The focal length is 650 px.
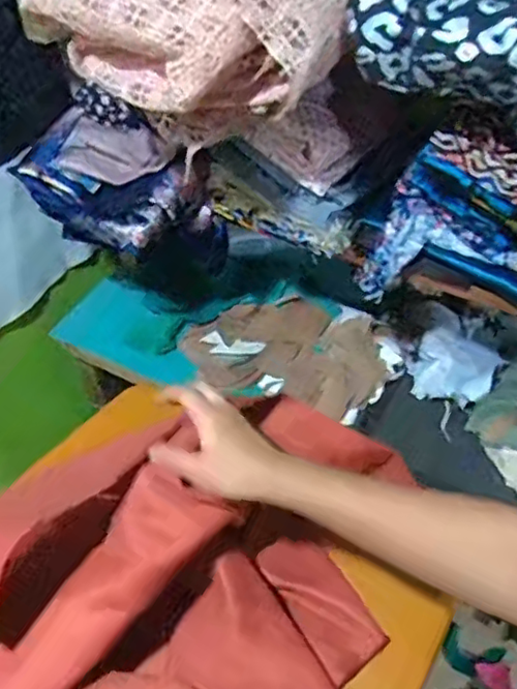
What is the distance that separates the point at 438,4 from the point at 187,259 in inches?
24.76

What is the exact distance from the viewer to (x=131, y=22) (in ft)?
1.753

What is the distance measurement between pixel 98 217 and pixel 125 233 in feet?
0.149

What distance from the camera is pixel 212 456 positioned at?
520 mm

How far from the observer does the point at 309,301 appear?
1.079 m

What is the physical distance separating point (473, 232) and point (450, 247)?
1.33 inches

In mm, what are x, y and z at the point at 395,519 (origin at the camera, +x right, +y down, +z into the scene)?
(98, 125, 459)

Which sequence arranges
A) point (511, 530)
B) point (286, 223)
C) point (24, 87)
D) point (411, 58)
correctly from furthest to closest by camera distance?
point (24, 87) > point (286, 223) > point (411, 58) > point (511, 530)

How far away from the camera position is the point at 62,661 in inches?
20.97

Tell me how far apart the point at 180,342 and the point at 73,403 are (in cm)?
31.7

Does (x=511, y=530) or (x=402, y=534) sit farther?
(x=402, y=534)

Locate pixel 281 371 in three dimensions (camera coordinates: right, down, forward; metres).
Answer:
(0.036, 0.041, 0.980)

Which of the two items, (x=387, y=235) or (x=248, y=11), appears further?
(x=387, y=235)

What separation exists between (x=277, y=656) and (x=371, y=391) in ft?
1.436

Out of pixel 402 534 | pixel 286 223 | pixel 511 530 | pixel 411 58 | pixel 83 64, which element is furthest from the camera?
pixel 286 223

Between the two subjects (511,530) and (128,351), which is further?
(128,351)

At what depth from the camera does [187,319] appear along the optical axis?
1.039 metres

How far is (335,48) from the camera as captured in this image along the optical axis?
557mm

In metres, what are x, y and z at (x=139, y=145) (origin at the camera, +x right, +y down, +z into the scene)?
(-0.148, -0.248, 0.816)

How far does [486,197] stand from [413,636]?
0.418 meters

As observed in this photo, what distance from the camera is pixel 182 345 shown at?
1036 mm

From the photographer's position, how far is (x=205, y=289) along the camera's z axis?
1.107m

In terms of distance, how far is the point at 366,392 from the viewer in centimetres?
93.1
